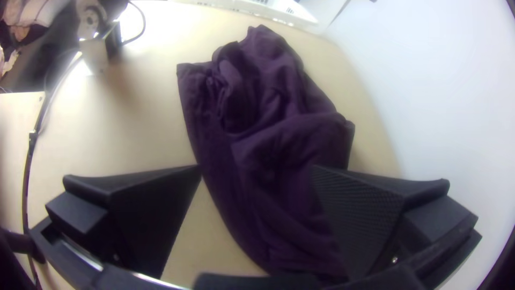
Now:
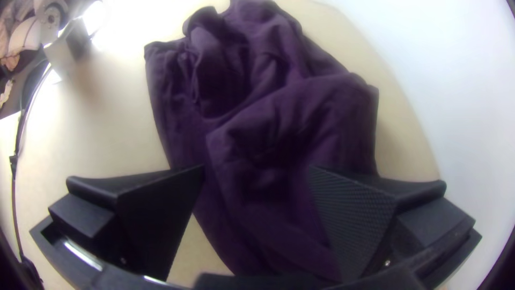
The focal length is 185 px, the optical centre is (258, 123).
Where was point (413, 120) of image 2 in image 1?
[387, 150]
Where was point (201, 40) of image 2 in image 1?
[229, 74]
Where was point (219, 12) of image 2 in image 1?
[236, 40]
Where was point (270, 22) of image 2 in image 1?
[279, 60]
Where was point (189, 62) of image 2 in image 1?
[215, 86]
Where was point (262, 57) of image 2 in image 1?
[270, 91]
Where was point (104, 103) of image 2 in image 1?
[141, 106]
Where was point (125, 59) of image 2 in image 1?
[158, 71]
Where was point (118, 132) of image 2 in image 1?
[154, 132]
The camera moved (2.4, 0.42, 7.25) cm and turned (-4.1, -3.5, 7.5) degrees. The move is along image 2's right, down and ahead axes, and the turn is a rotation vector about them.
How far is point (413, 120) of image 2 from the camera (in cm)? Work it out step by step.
Same point in image 1: (387, 150)
Lens distortion: too large to triangulate
Depth by eye ~ 29.6 cm
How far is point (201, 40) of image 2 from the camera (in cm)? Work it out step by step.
Same point in image 1: (229, 74)
Lens distortion: too large to triangulate
Depth by eye ~ 16.8 cm
